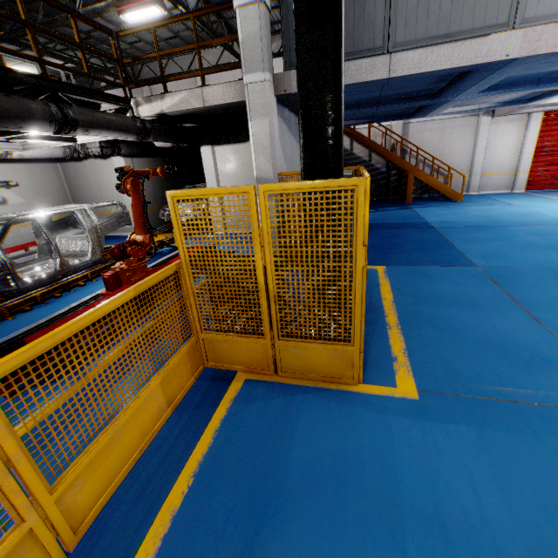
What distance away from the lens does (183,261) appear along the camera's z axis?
315 cm

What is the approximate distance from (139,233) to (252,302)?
3.97 m

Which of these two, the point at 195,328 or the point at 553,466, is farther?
the point at 195,328

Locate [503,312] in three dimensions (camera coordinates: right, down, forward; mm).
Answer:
(3502, 524, 4352)

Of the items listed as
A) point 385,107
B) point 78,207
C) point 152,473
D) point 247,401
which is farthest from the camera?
point 385,107

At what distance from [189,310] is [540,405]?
381cm

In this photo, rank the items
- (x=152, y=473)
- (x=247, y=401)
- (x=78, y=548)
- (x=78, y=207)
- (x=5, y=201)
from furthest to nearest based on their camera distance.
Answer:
(x=5, y=201)
(x=78, y=207)
(x=247, y=401)
(x=152, y=473)
(x=78, y=548)

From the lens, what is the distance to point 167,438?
275 cm

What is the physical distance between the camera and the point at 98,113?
5445 mm

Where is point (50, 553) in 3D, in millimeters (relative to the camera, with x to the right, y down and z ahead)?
(-1507, 1805, 1837)

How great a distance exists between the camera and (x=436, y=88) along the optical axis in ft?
24.6

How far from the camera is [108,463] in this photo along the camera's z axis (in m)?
2.29

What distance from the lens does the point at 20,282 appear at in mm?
5617

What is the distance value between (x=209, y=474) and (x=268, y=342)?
4.52ft

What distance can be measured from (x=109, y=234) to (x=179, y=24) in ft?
35.7

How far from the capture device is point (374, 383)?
321 centimetres

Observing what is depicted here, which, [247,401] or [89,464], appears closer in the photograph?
[89,464]

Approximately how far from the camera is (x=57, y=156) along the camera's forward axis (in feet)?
30.5

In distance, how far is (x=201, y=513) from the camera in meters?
2.13

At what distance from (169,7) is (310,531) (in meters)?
17.8

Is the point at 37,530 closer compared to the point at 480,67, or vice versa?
the point at 37,530

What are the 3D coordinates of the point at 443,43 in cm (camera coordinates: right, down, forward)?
(298, -427, 505)

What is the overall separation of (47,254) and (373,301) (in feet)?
28.5
